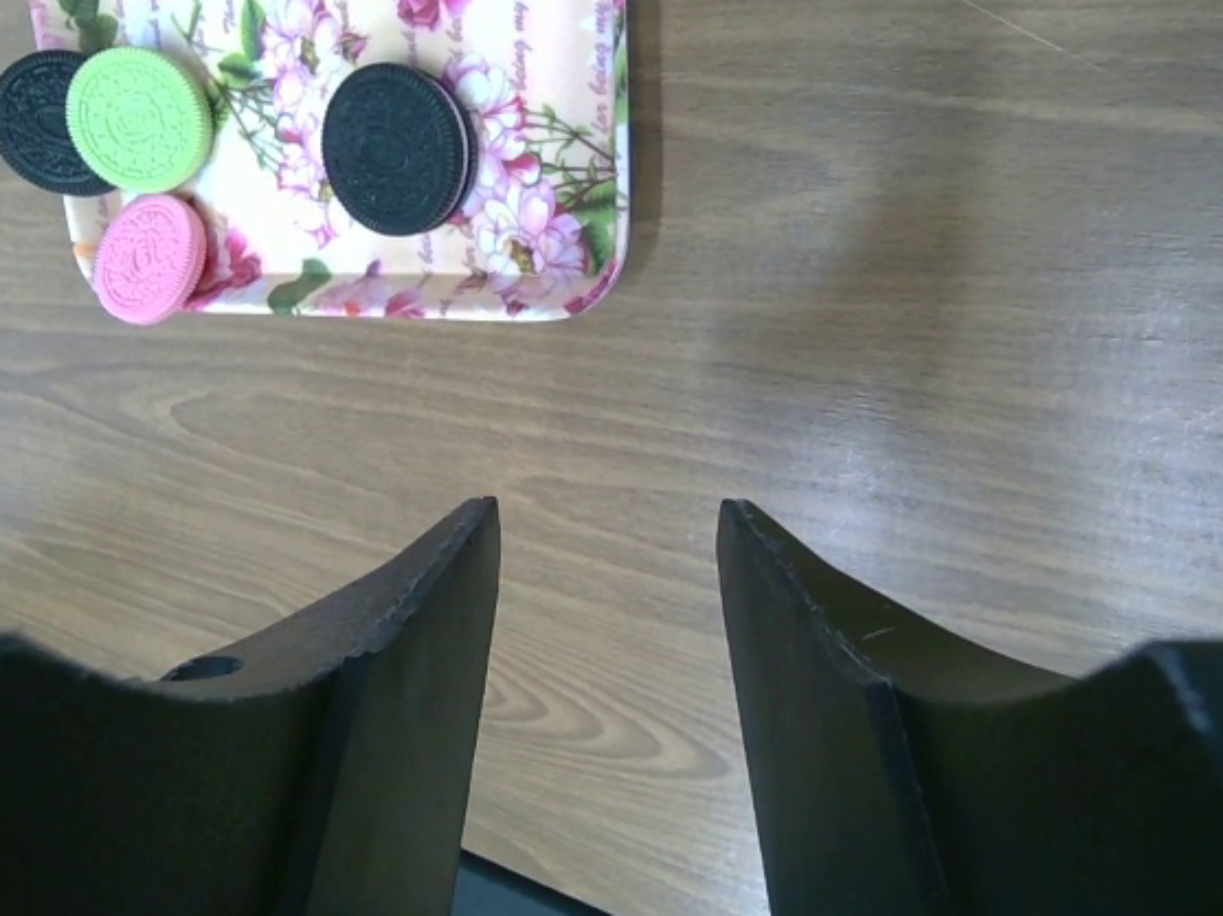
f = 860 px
The green round cookie at [139, 115] remains still. In the picture, must the pink round cookie at [148, 269] travel down or up to get to it?
Answer:
up
In the robot's view, is the green round cookie at [139, 115] wider than 2.9cm?
Answer:
yes
Does the pink round cookie at [148, 269] have to shift right or left so it's in the horizontal middle of the photo?
Answer:
right
Using the wrist camera's axes, express the position of the green round cookie at [139, 115] relative to the black round cookie at [31, 137] as left/right, up/down and forward/back distances. (in centimetres)
Answer:
right: 4cm, then up: 0cm, then back: 1cm
